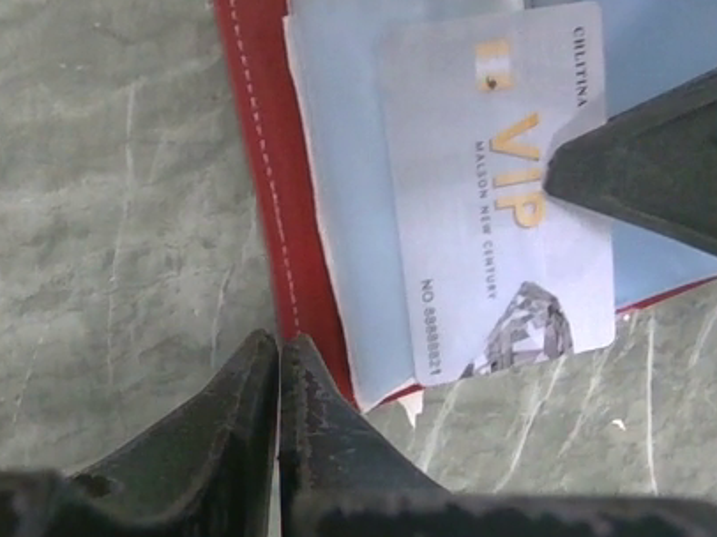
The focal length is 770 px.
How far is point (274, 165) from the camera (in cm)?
16.9
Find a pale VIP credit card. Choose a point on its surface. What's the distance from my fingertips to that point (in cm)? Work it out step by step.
Where the fingertips would meet: pixel (279, 347), depth: about 14.9 cm
Pale VIP credit card: pixel (491, 80), depth: about 17.5 cm
Forward = object depth - fingertip depth = 17.5 - 14.9 = 2.6 cm
Right of the fingertips: about 4.8 cm
Down from the fingertips: about -5.8 cm
Total distance = sqrt(forward^2 + right^2 + down^2) = sqrt(2.6^2 + 4.8^2 + (-5.8)^2) = 8.0 cm
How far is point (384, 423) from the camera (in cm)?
19.5
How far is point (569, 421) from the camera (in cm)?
21.8
